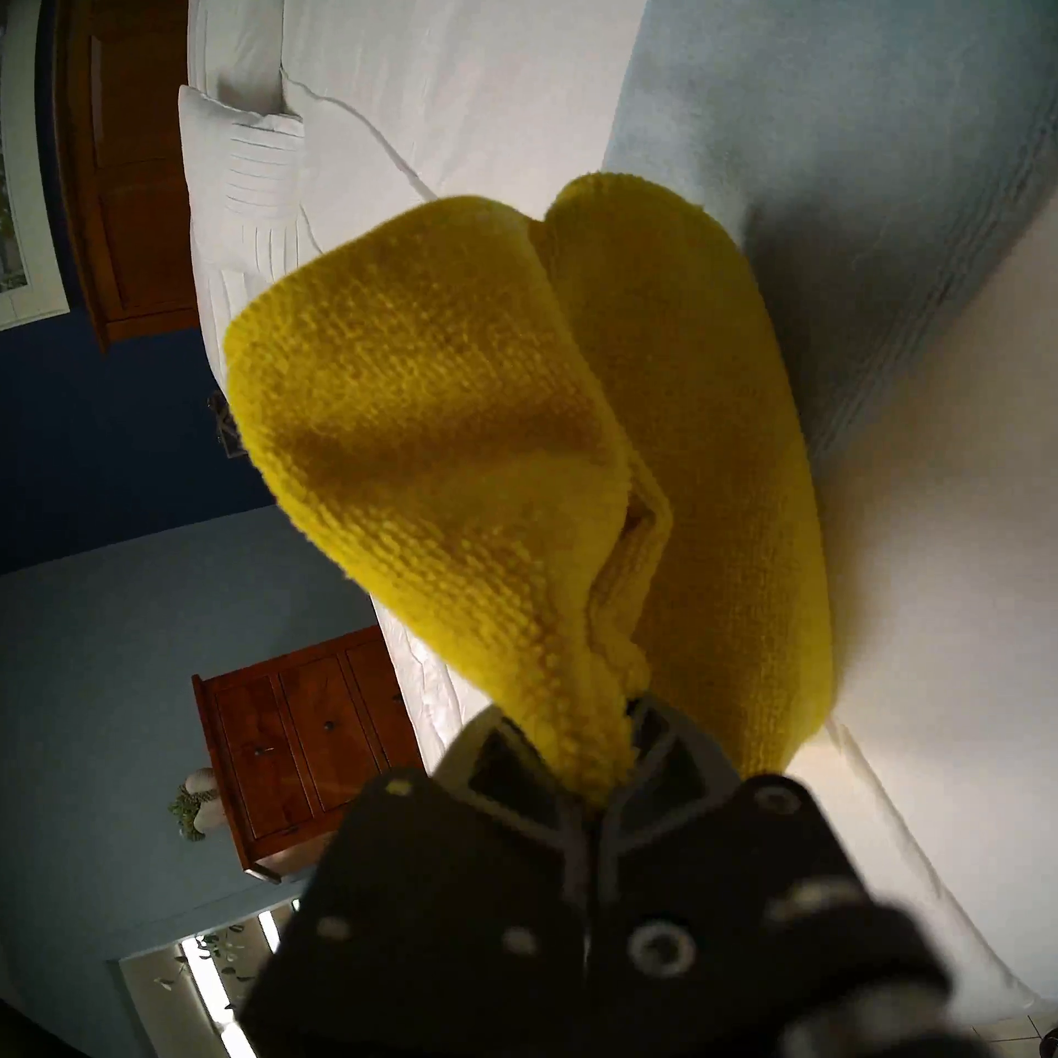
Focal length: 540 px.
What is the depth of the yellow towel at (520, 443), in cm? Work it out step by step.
Actual size ≈ 10.1 cm
Opposite edges: (474, 198), (589, 800)
Apparent size = √((589 - 474)² + (800 - 198)²) = 613 px
Distance from the camera = focal length × actual size / apparent size = 540 × 10.1 / 613 = 8.9 cm
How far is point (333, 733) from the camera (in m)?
1.624
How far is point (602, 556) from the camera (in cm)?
9.3
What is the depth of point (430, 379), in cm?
8.3
